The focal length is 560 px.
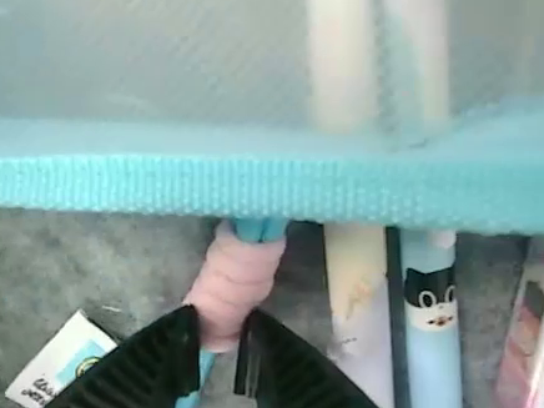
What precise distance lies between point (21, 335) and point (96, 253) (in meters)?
0.03

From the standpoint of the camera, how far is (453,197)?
103 mm

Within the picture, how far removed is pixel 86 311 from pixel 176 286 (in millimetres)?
24

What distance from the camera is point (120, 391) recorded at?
0.10 metres

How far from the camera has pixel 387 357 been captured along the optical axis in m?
0.14

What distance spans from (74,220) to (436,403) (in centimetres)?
9.6

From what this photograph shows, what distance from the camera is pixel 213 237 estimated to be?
0.426ft

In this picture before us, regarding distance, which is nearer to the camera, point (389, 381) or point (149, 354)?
point (149, 354)

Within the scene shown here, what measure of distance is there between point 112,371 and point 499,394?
0.10 meters

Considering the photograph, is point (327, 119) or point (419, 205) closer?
point (419, 205)

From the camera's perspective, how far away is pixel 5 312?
135mm

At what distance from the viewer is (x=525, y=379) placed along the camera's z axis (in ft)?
0.43

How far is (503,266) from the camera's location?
133mm

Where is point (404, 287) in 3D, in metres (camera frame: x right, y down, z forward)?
(0.031, 0.020, 0.132)

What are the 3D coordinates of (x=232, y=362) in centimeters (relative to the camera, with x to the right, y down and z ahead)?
(-1.0, 4.1, 14.2)

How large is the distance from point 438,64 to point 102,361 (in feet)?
0.30

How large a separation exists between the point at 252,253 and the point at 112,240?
3.4 centimetres

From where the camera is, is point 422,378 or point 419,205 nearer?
point 419,205

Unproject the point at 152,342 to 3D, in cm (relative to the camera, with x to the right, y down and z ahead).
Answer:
(-2.5, 2.9, 11.5)

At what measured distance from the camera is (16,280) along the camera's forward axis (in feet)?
0.43

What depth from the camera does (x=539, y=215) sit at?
4.06 inches
